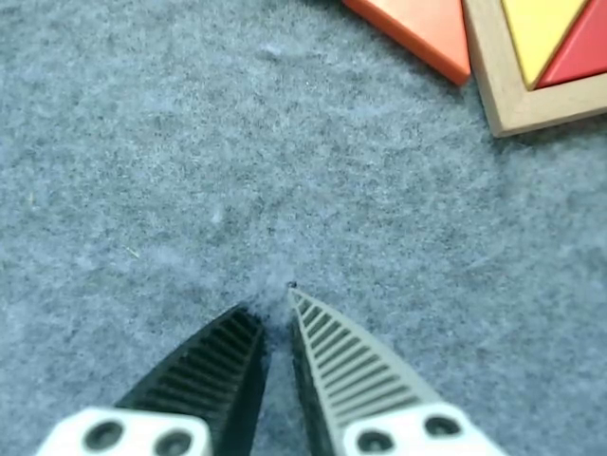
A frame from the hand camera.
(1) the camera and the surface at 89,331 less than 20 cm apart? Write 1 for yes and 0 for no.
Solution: 1
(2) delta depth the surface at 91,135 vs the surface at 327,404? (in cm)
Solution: About 6.1 cm
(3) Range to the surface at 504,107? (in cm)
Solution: About 12.4 cm
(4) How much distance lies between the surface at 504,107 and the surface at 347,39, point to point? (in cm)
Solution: About 5.3 cm
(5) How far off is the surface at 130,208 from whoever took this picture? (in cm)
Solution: About 13.9 cm
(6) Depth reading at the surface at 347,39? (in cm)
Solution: About 13.8 cm
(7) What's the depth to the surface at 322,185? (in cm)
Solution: About 13.4 cm
